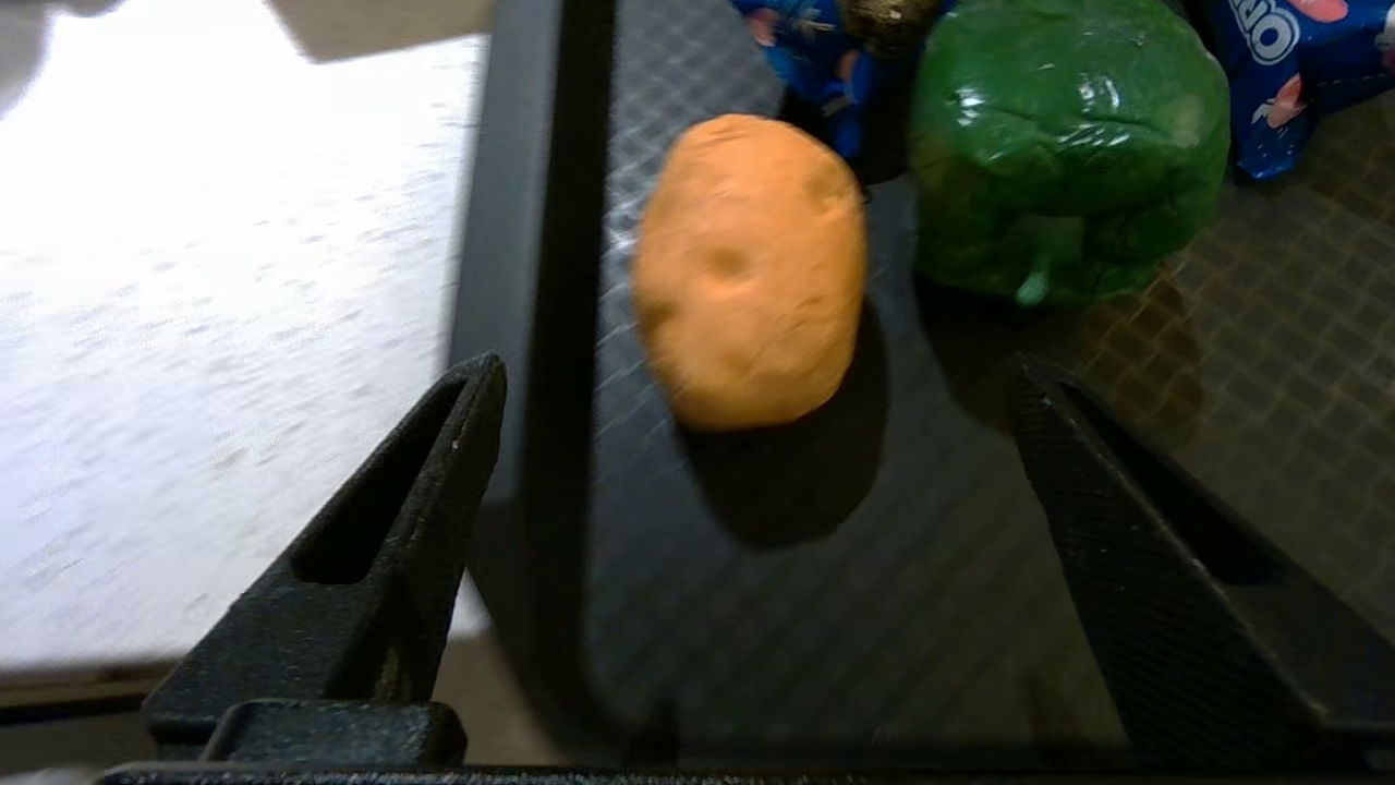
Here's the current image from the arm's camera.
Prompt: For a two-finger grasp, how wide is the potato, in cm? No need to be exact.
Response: The potato: about 6 cm.

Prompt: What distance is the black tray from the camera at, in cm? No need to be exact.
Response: Maybe 19 cm.

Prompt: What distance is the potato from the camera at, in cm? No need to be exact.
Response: Its depth is about 16 cm.

